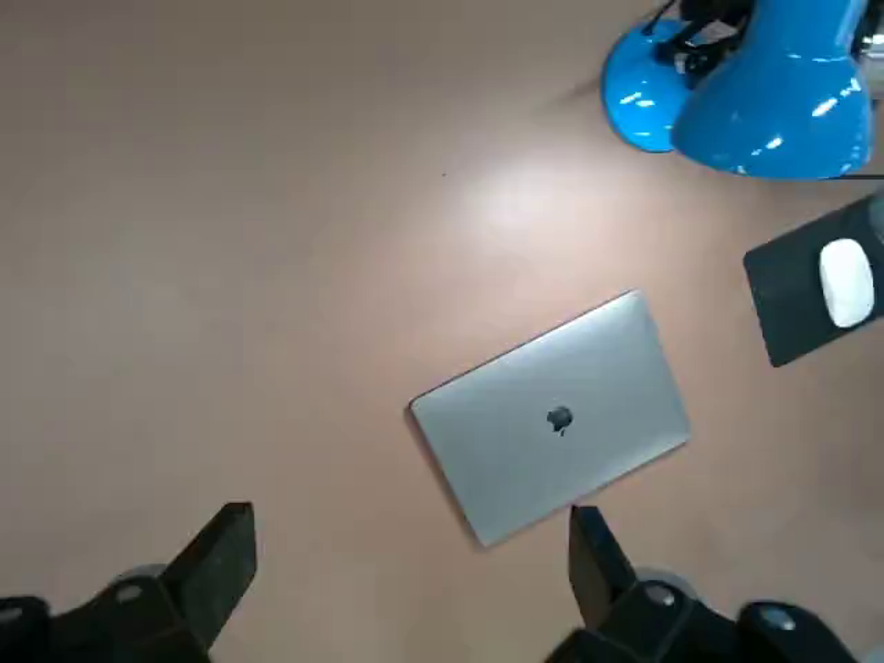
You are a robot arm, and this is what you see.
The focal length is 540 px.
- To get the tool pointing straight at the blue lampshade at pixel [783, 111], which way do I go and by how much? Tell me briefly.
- Slide 20.3 cm right and 16.3 cm up.
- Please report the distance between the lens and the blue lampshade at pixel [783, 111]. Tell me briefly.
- Approximately 30.9 cm.
